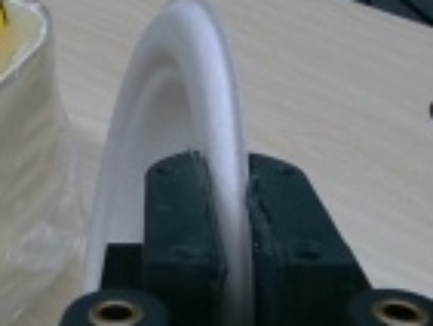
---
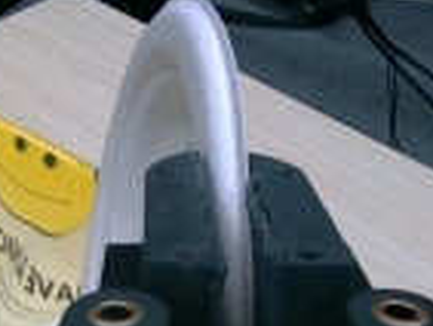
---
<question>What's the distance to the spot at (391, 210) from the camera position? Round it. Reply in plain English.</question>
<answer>21 inches.</answer>
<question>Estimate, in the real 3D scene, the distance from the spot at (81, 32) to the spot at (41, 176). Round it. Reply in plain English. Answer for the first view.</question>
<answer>Straight line: 10 inches.</answer>
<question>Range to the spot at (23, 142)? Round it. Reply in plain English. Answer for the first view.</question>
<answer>Approximately 11 inches.</answer>
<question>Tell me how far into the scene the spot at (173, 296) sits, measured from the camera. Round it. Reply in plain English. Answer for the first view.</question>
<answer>3 inches.</answer>
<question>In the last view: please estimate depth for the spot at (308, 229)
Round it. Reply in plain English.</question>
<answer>I'd say 3 inches.</answer>
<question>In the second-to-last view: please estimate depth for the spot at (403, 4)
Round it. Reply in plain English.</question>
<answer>66 inches.</answer>
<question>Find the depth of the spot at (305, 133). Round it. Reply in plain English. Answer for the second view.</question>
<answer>I'd estimate 24 inches.</answer>
